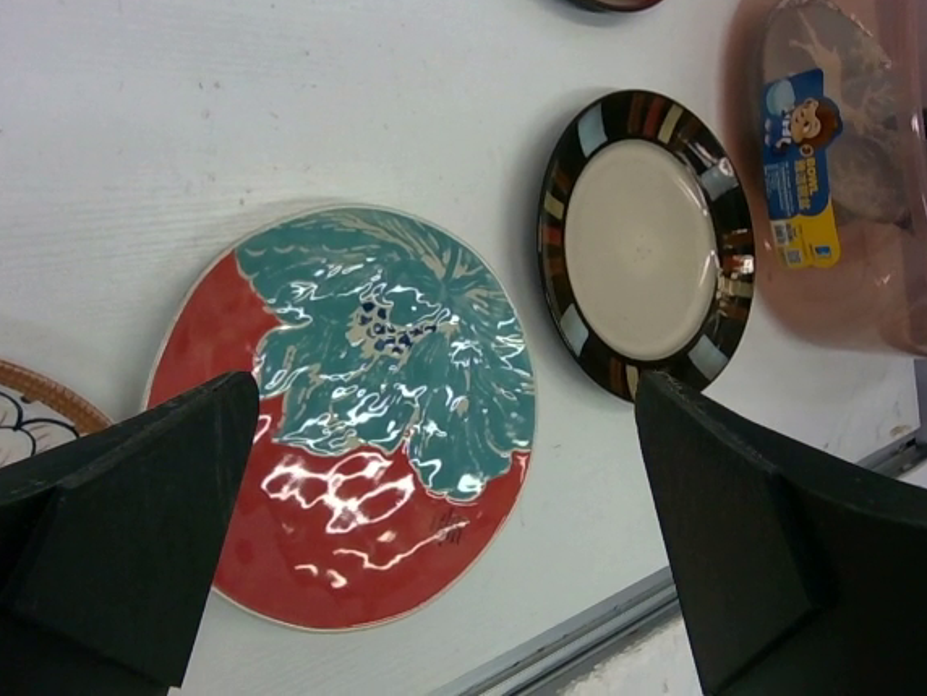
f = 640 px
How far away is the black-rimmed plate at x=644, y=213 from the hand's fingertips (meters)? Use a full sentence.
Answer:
The gap from the gripper tips to the black-rimmed plate at x=644, y=213 is around 0.355 m.
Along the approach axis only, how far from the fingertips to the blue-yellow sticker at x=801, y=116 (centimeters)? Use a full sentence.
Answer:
Ignoring sideways offset, the blue-yellow sticker at x=801, y=116 is ahead of the fingertips along the gripper's axis by 31.5 cm.
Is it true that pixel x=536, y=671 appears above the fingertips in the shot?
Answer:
No.
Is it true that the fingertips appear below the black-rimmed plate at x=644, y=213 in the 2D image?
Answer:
Yes.
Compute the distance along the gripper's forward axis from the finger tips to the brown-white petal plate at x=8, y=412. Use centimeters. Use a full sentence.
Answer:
The remaining forward travel before the fingers are even with the brown-white petal plate at x=8, y=412 is 4.4 cm.
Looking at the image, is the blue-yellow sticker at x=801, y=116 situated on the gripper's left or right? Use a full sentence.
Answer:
The side of the gripper that the blue-yellow sticker at x=801, y=116 is on is the right.
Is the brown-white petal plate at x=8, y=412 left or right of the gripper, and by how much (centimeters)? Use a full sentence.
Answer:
Relative to the jaws, the side-to-side position of the brown-white petal plate at x=8, y=412 is 17.5 cm to the left.
